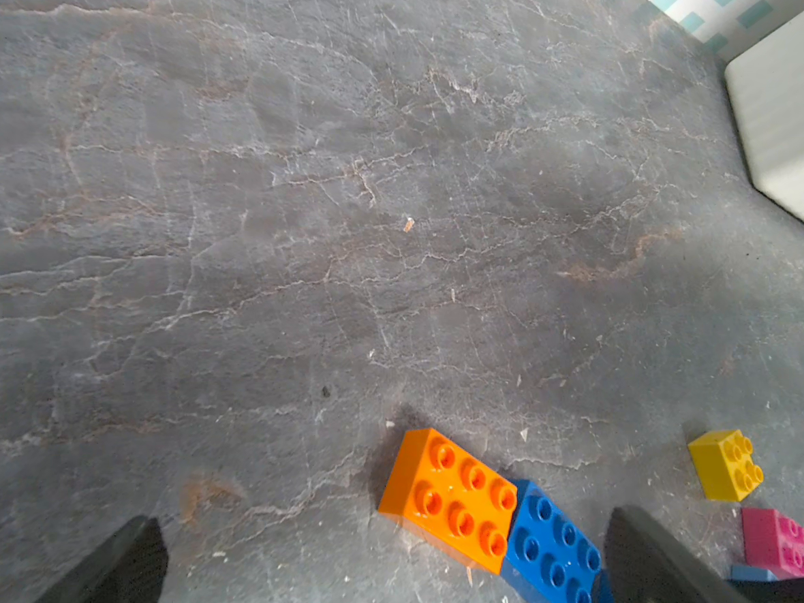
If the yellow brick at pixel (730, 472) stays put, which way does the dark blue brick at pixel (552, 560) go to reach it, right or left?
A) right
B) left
A)
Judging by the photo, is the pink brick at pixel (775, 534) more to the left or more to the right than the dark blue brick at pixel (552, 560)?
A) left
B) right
B)
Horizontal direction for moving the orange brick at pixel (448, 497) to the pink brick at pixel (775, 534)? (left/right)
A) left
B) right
B)
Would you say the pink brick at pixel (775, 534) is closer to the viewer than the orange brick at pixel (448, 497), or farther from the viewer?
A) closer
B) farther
B)
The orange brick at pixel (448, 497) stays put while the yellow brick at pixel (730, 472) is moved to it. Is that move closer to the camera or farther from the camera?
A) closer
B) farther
A)
